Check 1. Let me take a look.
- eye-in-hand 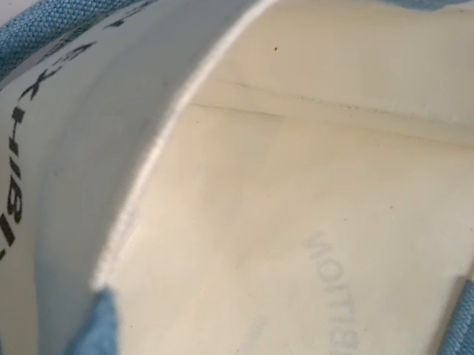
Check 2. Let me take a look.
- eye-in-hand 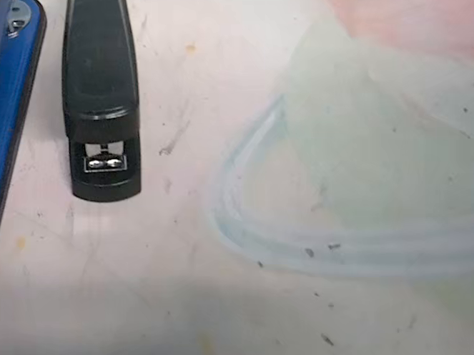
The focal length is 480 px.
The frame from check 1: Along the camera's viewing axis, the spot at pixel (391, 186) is 27.2 centimeters out.
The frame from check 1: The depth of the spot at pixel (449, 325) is 26.5 centimeters.
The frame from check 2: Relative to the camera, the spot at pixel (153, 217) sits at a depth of 19.5 centimeters.
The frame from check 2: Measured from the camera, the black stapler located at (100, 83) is 17.4 centimeters away.
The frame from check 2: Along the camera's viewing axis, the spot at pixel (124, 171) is 18.7 centimeters out.
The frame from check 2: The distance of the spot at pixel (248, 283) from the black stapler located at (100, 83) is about 8.6 centimeters.
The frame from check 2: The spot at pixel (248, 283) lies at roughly 19.0 centimeters from the camera.
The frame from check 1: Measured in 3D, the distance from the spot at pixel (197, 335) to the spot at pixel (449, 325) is 10.9 centimeters.
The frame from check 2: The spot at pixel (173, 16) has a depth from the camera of 25.7 centimeters.
